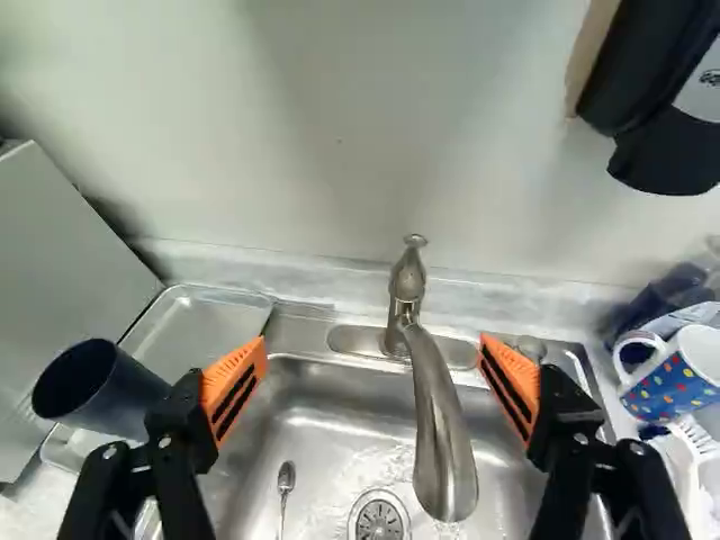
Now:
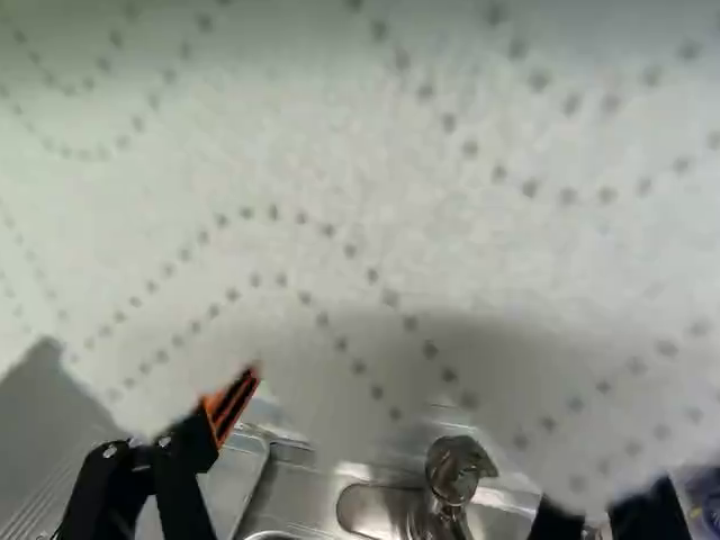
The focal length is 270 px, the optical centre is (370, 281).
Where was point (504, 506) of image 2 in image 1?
[456, 337]
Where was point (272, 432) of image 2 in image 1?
[274, 296]
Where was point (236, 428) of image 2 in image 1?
[244, 291]
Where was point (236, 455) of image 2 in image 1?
[247, 310]
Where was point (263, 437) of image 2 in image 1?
[267, 297]
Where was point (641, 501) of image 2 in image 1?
on the gripper
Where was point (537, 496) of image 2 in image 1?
[478, 330]
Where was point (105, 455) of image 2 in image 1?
on the gripper
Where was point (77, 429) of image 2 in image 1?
[112, 282]
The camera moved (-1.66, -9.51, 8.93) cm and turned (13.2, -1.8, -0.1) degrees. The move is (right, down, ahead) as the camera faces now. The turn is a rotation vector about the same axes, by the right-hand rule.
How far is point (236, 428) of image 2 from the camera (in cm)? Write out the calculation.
Match in image 1: (244, 291)
Lens distortion: small
Corrected for the turn = (244, 291) rotated by (-13.2, 1.8, 0.1) degrees = (250, 354)
Parallax in y = 354 - 428 = -74 px
Pixels from centre = 354 - 281 = 73 px
Depth = (focal length * move down - pixels from centre * move ahead) / parallax = (270 * (-9.51) - 73 * 8.93) / (-74) = (-2567.7 - 651.89) / (-74) = -3219.59 / (-74) = 43.5 cm
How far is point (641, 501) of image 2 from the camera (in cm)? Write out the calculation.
Match in image 1: it moves with the camera, so can't triangulate
Depth ~ 8.3 cm
